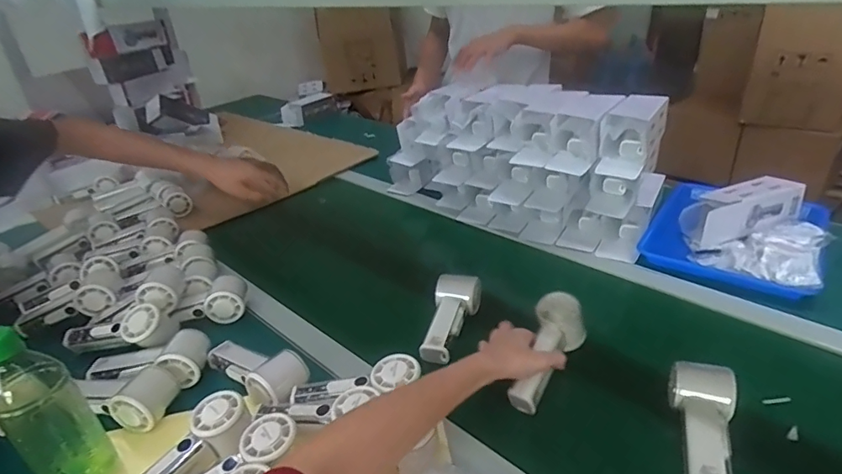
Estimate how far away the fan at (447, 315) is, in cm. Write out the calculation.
Opposite edges: (463, 275), (439, 364)
Actual size ≈ 13.4 cm
Size in pixels = √((463 − 439)² + (364 − 275)²) = 92 px
Focal length ≈ 490 px
Depth = focal length × actual size / size in pixels = 490 × 13.4 / 92 = 71.4 cm
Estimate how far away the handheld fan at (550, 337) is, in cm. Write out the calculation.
Opposite edges: (569, 293), (530, 415)
Actual size ≈ 15.7 cm
Size in pixels = √((569 − 530)² + (415 − 293)²) = 128 px
Depth = focal length × actual size / size in pixels = 490 × 15.7 / 128 = 60.1 cm
